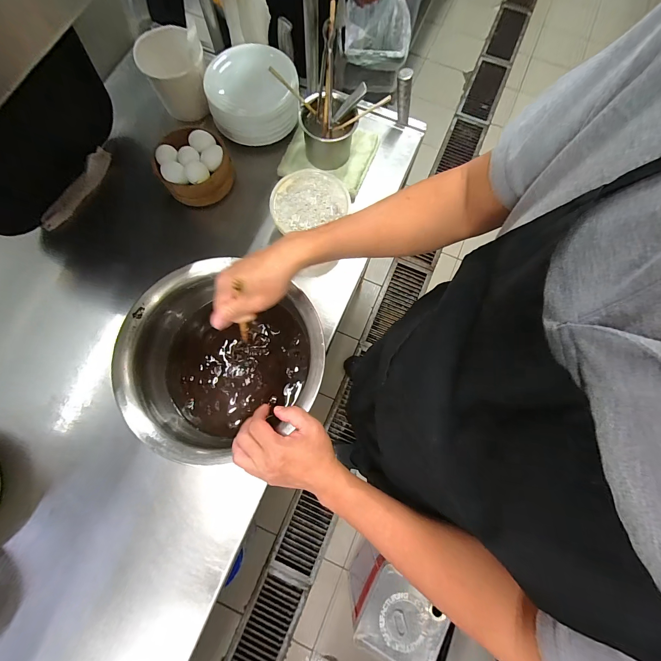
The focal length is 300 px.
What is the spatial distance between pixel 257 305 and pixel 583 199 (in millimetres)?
315

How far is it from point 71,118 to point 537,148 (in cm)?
79.9

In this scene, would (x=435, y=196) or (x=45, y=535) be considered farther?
(x=45, y=535)

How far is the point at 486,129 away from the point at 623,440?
7.126 feet

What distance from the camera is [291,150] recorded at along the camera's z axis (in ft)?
2.160

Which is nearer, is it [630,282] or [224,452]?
[630,282]

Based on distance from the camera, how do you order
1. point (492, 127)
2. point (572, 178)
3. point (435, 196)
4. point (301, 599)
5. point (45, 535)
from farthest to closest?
1. point (492, 127)
2. point (301, 599)
3. point (45, 535)
4. point (435, 196)
5. point (572, 178)

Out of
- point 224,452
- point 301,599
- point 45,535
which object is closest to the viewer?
point 224,452

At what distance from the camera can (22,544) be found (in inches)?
20.58

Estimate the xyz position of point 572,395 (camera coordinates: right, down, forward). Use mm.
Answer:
(137, 37, 168)

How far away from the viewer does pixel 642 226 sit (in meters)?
0.158

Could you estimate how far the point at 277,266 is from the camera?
35.8 centimetres

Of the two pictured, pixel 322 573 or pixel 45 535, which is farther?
pixel 322 573

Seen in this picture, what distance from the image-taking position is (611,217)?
0.567 ft

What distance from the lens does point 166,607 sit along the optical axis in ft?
1.598

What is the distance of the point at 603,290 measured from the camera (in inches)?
6.53

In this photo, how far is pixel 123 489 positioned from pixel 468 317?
2.056 feet

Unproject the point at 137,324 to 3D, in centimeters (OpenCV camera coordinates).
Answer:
(-28.2, -0.8, 43.7)

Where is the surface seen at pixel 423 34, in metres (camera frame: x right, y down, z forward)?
(0.571, -1.825, 1.841)

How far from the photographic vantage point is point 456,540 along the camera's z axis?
318mm

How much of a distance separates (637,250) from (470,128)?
6.817ft

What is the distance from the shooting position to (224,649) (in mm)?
1174

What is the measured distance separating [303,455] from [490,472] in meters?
0.223
